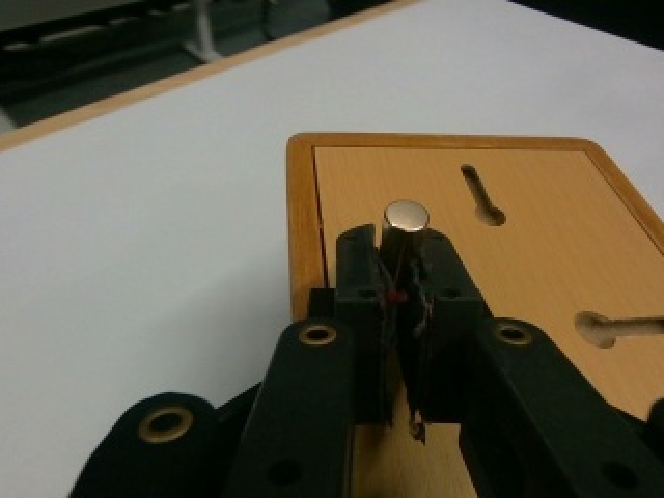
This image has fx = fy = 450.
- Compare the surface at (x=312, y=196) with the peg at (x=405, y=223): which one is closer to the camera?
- the peg at (x=405, y=223)
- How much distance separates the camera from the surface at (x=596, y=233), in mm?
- 125 millimeters
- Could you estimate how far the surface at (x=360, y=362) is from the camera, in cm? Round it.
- 8 centimeters
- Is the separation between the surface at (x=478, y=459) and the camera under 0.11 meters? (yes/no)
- yes
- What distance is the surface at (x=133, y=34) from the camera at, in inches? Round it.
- 79 inches
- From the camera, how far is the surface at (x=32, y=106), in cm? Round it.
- 157 centimeters
